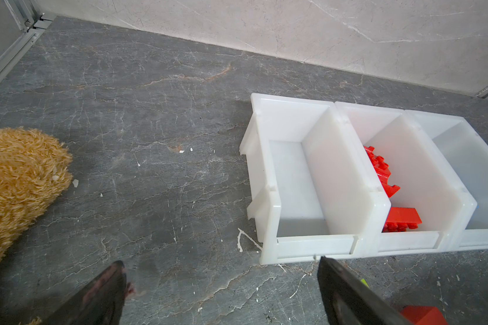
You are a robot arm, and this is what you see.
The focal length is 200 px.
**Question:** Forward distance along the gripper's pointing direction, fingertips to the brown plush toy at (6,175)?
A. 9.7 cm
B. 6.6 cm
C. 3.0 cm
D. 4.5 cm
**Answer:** B.

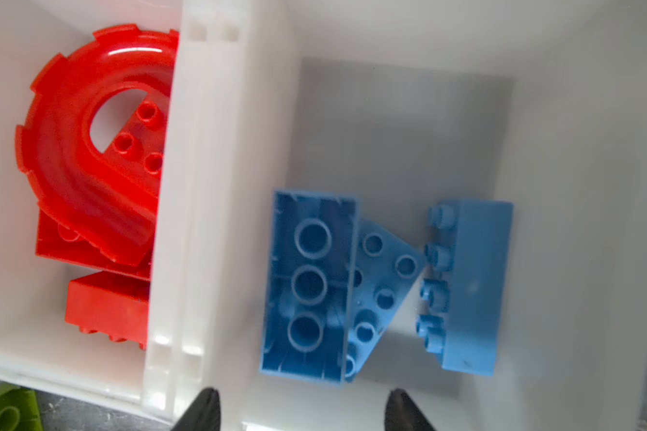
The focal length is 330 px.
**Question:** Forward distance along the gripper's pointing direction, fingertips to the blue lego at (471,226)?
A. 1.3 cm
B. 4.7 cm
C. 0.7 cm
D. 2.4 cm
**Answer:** B.

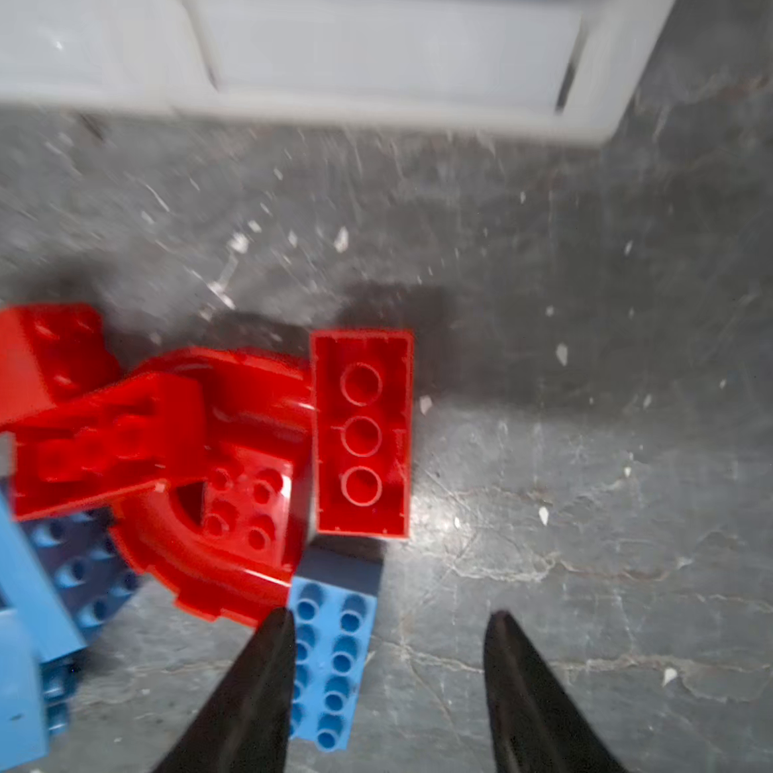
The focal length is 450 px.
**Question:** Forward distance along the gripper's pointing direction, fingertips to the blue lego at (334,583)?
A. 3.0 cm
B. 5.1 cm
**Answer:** B.

